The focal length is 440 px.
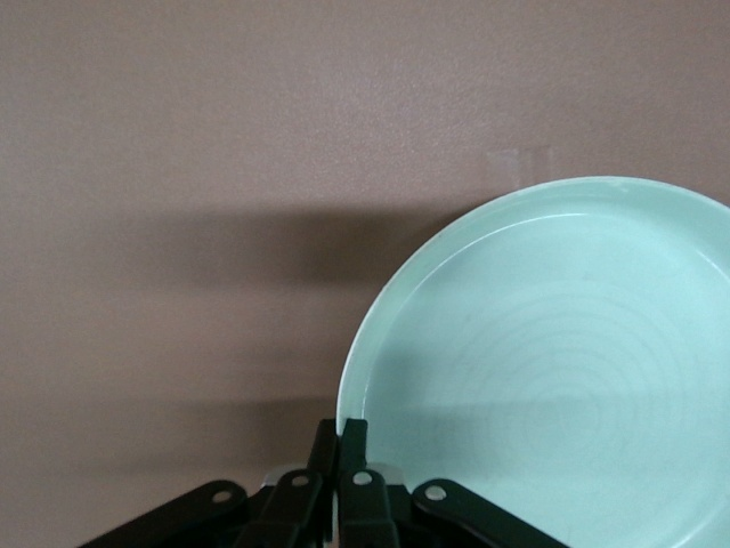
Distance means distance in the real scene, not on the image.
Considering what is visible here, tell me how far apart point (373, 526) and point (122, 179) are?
0.145 meters

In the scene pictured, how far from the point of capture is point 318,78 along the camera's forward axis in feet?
0.501

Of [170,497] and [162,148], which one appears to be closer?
[162,148]

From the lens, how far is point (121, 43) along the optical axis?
5.98 inches

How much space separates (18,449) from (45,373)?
0.122ft

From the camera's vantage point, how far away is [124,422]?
18.1 cm

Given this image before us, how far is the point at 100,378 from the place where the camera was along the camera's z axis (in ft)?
0.581

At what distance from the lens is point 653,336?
0.156m

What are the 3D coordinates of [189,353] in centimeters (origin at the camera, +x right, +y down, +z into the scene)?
(-7.1, 2.9, 17.4)

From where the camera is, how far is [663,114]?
152mm

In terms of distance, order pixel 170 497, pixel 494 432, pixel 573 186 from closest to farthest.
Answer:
pixel 573 186 < pixel 494 432 < pixel 170 497

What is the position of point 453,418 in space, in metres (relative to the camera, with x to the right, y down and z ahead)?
(0.031, 0.051, 0.160)

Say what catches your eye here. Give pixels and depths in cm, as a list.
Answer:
- green plate (559, 364): 15.9 cm

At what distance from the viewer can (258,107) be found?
0.155 metres

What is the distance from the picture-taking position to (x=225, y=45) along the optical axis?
0.151 m

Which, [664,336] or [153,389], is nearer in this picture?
[664,336]

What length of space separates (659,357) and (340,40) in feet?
0.521

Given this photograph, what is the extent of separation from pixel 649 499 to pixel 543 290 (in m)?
0.093
